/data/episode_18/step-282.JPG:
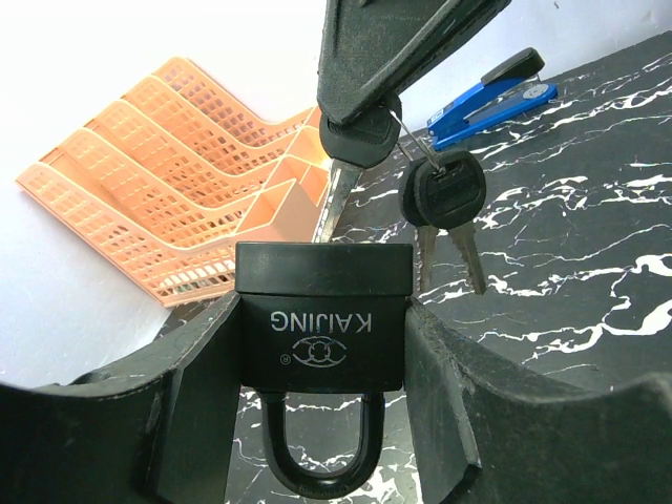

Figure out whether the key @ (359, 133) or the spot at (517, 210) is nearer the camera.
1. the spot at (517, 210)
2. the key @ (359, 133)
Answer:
2.
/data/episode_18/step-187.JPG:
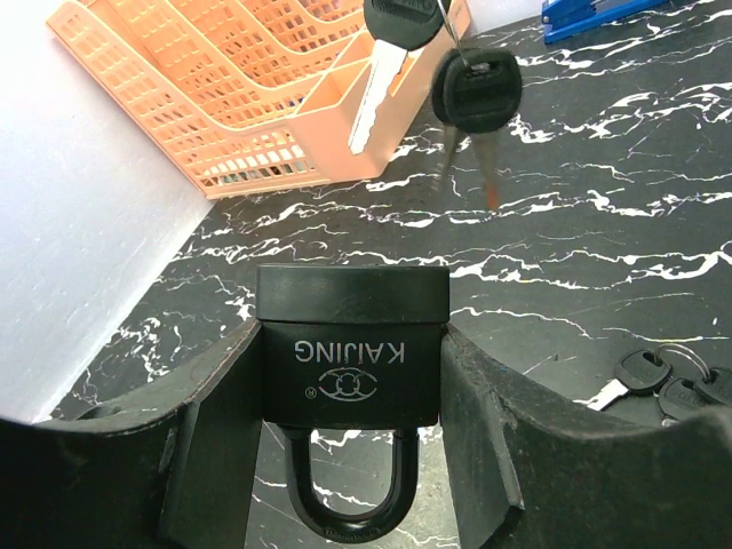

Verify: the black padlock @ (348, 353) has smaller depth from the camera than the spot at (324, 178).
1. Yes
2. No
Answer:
1.
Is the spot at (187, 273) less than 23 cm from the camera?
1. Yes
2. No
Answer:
2.
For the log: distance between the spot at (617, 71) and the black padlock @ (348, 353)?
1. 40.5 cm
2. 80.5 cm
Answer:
1.
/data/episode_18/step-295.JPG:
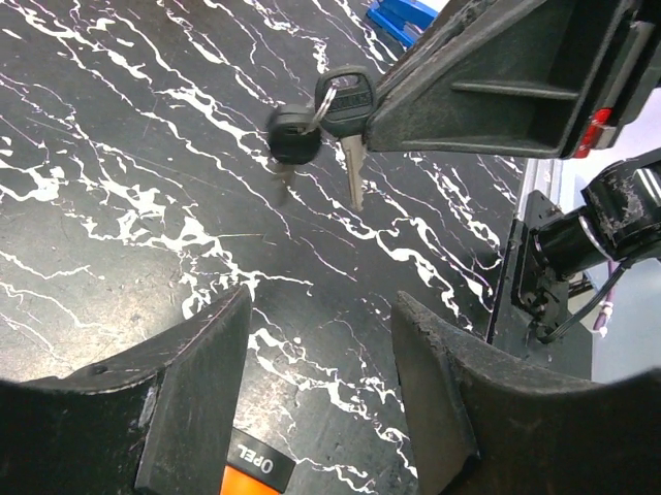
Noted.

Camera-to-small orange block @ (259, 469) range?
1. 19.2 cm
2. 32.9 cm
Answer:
1.
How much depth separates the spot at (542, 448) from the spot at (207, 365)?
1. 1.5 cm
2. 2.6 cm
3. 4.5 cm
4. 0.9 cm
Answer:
3.
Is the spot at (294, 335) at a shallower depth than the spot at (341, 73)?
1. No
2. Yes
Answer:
1.
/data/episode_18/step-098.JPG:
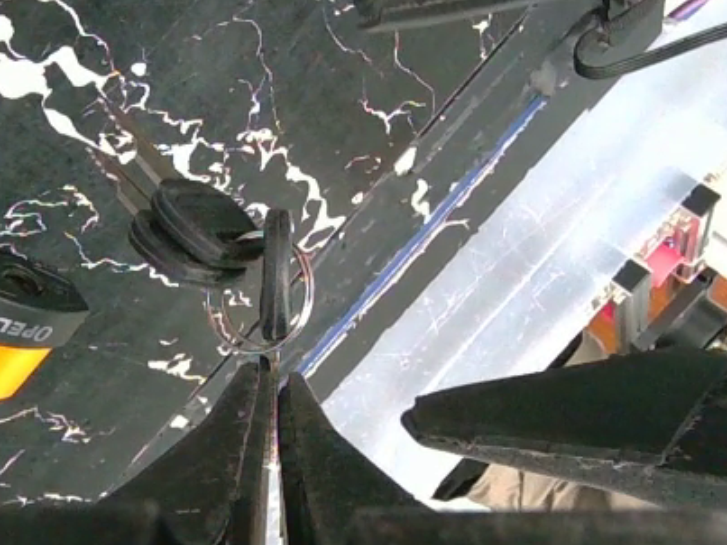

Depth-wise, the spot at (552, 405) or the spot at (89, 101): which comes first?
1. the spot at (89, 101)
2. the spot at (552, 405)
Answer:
2.
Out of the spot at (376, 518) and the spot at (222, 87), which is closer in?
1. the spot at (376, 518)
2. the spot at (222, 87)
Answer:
1.
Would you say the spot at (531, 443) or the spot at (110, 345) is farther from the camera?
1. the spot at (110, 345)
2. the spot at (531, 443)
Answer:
1.
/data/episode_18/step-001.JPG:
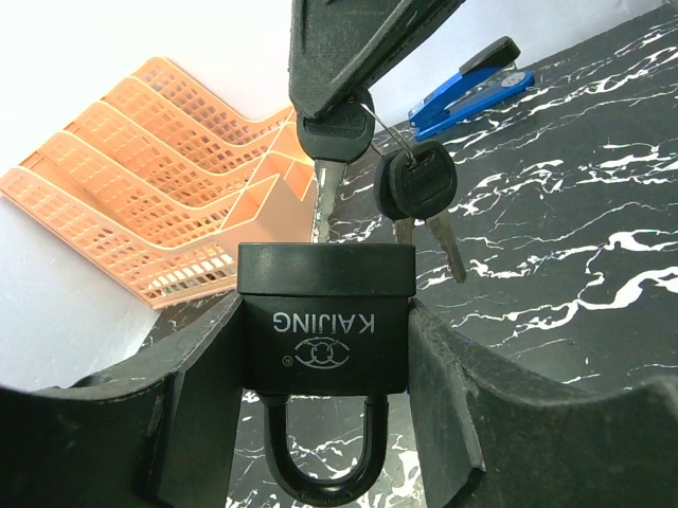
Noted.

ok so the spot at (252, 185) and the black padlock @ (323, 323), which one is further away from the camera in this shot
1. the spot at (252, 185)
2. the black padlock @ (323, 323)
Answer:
1.
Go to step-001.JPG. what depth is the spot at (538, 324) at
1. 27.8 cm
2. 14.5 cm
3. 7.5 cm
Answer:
1.
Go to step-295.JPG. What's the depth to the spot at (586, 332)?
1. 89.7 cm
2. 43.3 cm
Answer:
2.
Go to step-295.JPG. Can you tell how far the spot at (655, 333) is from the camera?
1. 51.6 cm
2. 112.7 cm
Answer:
1.
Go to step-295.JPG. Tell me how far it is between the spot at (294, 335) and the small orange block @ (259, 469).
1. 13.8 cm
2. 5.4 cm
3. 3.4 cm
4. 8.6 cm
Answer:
4.
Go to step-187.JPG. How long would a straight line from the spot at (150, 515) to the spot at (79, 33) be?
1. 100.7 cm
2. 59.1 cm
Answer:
2.
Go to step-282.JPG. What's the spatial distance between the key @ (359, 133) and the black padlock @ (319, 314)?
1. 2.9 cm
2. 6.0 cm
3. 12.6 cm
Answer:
2.
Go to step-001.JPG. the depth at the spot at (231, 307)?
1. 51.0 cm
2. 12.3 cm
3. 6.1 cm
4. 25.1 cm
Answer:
2.
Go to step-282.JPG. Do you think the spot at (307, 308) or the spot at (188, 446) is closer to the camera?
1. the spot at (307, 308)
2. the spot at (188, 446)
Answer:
2.
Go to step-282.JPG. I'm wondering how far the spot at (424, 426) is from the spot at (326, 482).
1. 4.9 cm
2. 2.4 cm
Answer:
1.
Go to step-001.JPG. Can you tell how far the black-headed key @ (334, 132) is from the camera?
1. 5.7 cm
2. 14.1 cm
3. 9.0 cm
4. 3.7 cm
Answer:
2.
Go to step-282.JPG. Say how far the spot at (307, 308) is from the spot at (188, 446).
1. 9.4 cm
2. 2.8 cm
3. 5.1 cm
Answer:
3.
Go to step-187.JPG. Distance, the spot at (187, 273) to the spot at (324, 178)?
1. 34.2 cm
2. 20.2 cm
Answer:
2.
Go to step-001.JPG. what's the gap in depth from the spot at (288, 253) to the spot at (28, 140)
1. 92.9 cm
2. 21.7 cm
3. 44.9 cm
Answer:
3.
